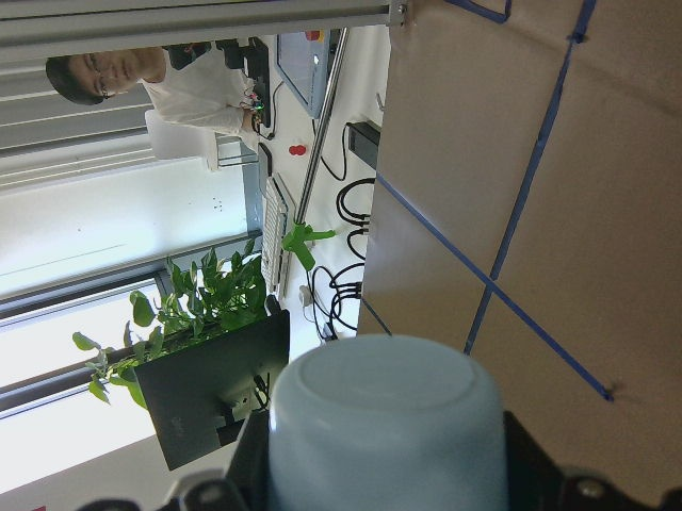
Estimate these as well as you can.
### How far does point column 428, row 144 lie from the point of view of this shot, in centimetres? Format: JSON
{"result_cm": 56.2}

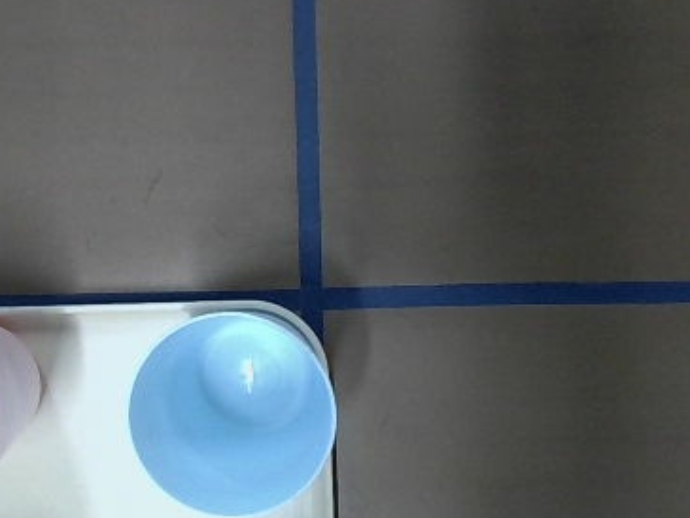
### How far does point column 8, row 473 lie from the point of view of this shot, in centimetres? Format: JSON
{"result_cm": 35.5}

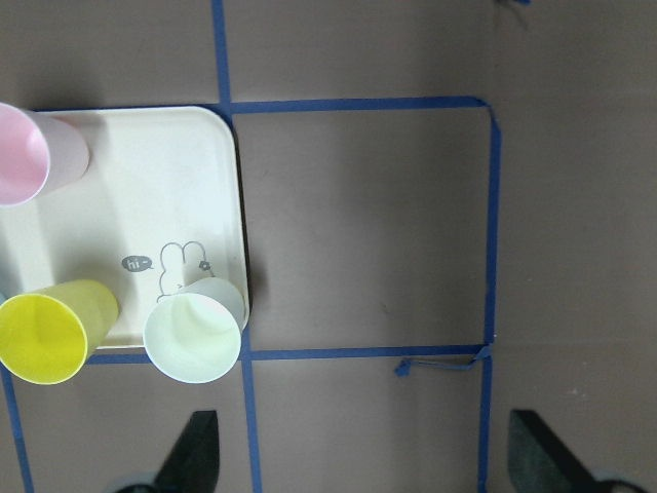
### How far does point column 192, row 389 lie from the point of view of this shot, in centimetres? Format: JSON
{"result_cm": 47.2}

